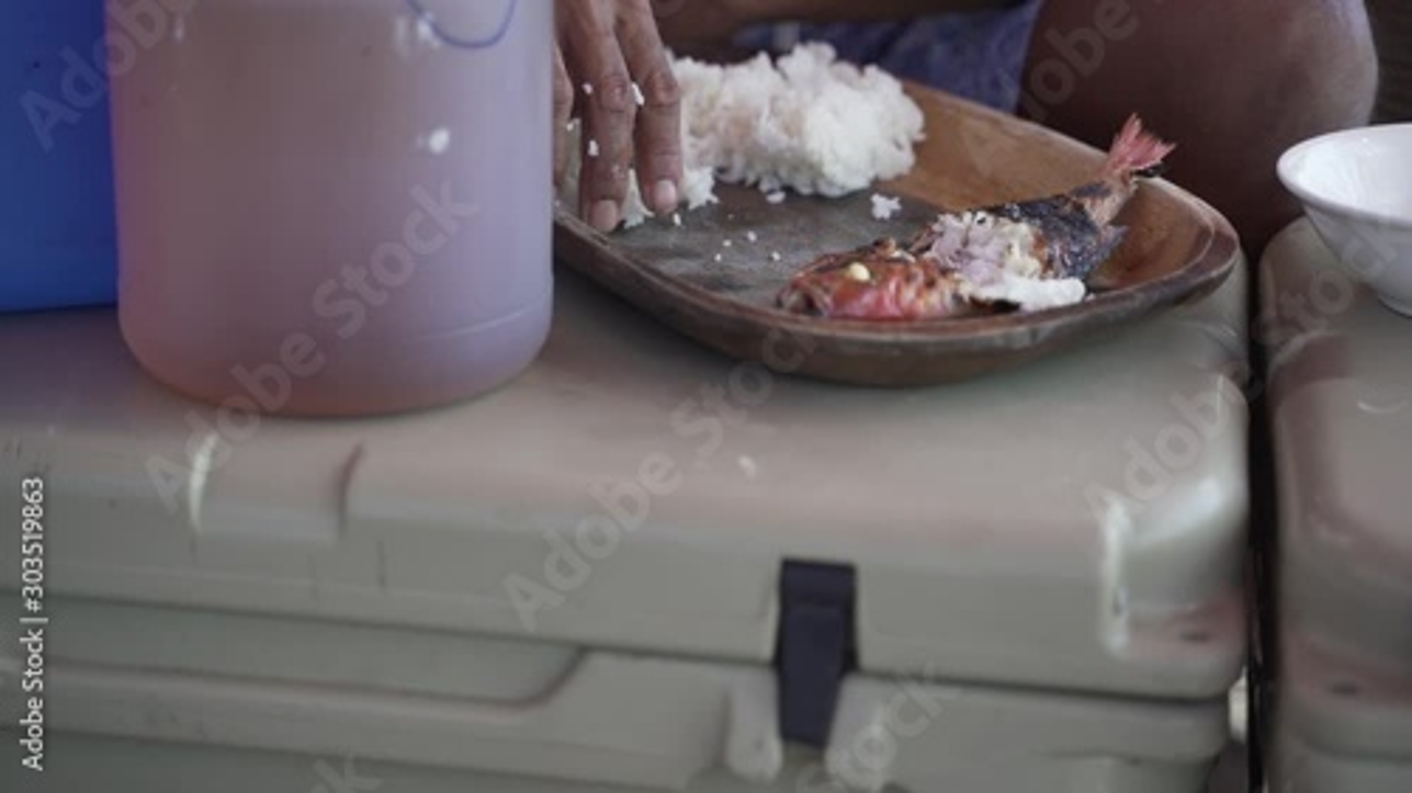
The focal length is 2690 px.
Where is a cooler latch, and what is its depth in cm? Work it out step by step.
Location: (814, 647)
Opposite edges: (806, 743), (820, 565)
Span in pixels = √((820 - 806)² + (743 - 565)²) = 179 px
Real span ≈ 7.7 cm
Depth = focal length · real span / span in pixels = 2690 · 7.7 / 179 = 115.7 cm
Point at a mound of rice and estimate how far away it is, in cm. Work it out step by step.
Location: (789, 128)
Opposite edges: (574, 148), (922, 114)
Span in pixels = √((922 - 574)² + (148 - 114)²) = 350 px
Real span ≈ 20.2 cm
Depth = focal length · real span / span in pixels = 2690 · 20.2 / 350 = 155.3 cm
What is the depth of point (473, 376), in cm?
123.8
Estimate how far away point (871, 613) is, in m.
1.161
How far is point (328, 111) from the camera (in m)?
1.166
